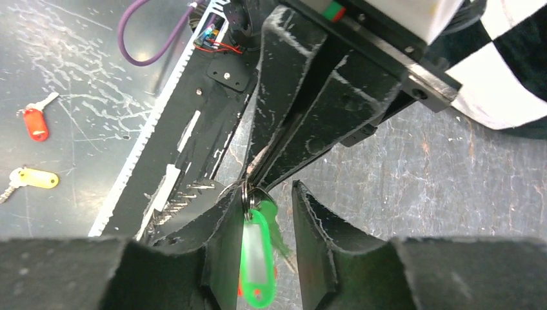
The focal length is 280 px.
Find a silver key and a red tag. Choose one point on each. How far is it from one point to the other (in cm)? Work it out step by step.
Silver key: pixel (16, 183), depth ≈ 39.2 cm
Red tag: pixel (35, 122), depth ≈ 40.2 cm
Gap in the image plane ≈ 9.0 cm
Depth gap = 40.2 - 39.2 = 1.0 cm
Total distance = sqrt(gap in the image plane^2 + depth gap^2) = sqrt(9.0^2 + 1.0^2) = 9.1 cm
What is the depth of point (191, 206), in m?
0.430
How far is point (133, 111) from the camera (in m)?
0.433
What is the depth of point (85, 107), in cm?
42.2
